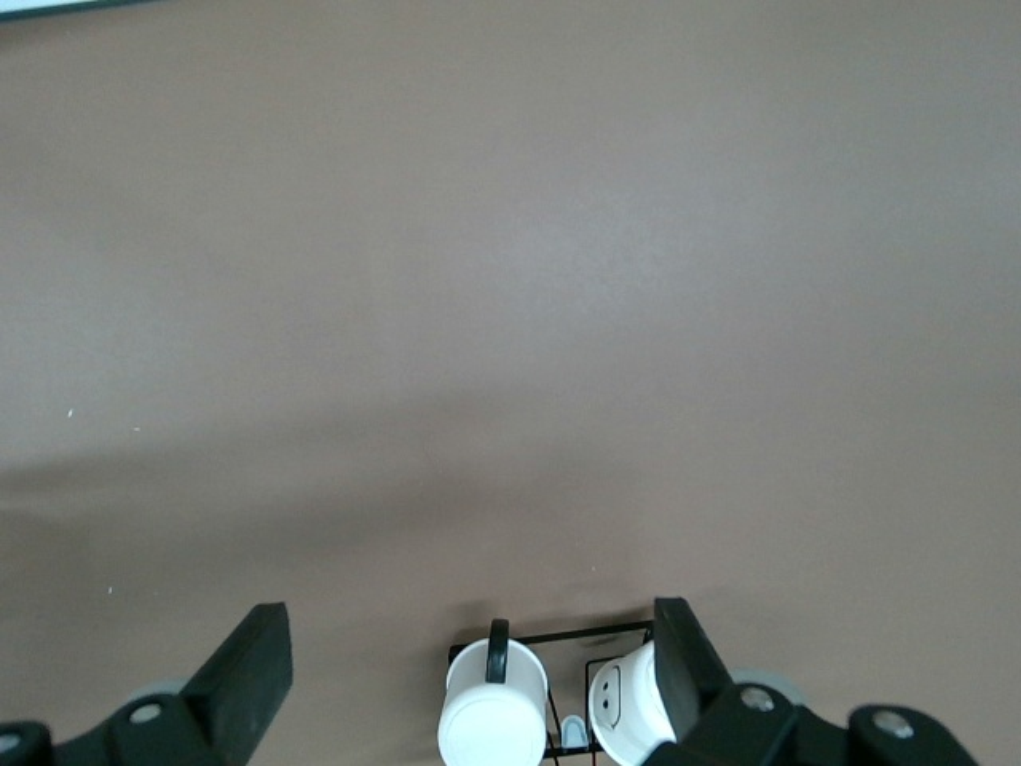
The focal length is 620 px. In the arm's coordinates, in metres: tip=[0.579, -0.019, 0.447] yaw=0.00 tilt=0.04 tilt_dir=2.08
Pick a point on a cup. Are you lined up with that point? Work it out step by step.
Cup: pixel (495, 706)
Going straight down, the gripper lands at: (507, 407)
Error right in the picture ≈ -0.011 m
Error up in the picture ≈ -0.226 m
Picture right, in the arm's axes = (cos(yaw), sin(yaw)) = (cos(0.00), sin(0.00)) = (1.000, 0.000)
Picture up, in the arm's axes = (-sin(yaw), cos(yaw)) = (0.000, 1.000)
Move = error right × picture right + error up × picture up = -0.011 × (1.000, 0.000) + (-0.226) × (0.000, 1.000) = (-0.011, -0.226) m
Goal = tip + move = (0.579, -0.019) + (-0.011, -0.226) = (0.568, -0.245) m
Distance to move = √((-0.011)² + (-0.226)²) = 0.226 m
Lined up (within 0.02 m)? 0.226 ≥ 0.02, so no
